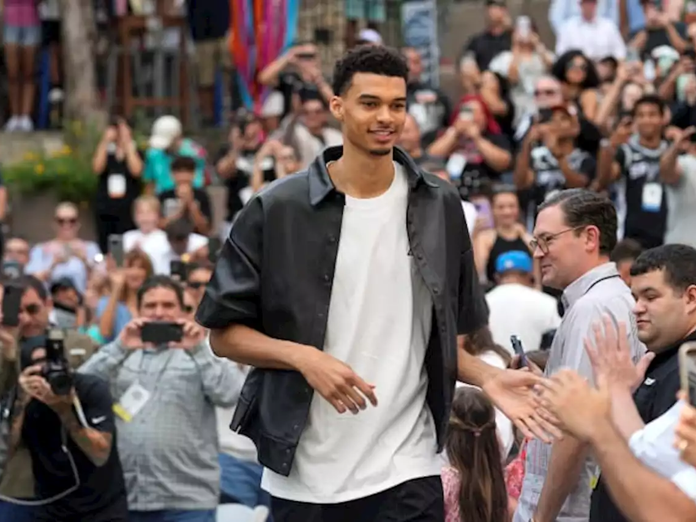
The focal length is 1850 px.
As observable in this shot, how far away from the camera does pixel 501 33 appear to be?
60.2 feet

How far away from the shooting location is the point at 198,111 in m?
21.8

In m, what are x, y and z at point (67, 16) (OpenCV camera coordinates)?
(-3.17, -2.76, 20.94)

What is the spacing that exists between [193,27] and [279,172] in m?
6.06

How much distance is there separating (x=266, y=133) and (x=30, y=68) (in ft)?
14.6

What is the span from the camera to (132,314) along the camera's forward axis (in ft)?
40.1

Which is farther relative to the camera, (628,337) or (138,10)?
(138,10)

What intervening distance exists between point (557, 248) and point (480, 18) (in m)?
15.4

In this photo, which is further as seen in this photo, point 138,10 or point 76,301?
point 138,10

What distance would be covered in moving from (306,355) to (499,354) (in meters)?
3.43

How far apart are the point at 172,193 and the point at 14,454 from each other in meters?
7.11

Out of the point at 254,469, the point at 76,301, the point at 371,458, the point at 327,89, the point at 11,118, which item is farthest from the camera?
the point at 11,118

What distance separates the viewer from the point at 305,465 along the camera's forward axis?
5.93 metres

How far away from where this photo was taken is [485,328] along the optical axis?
349 inches

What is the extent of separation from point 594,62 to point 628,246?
673 cm

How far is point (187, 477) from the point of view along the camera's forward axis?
31.5 ft

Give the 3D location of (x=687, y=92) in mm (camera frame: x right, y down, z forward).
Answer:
(2795, -1385, 15195)

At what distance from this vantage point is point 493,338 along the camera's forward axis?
409 inches

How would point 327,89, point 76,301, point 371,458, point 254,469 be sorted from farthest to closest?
point 327,89 > point 76,301 > point 254,469 > point 371,458

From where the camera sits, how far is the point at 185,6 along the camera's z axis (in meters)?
21.3

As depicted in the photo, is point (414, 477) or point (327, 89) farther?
point (327, 89)

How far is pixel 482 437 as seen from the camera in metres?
7.63

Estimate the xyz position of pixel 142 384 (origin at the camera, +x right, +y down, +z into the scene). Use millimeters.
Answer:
(-1075, 648, 9702)
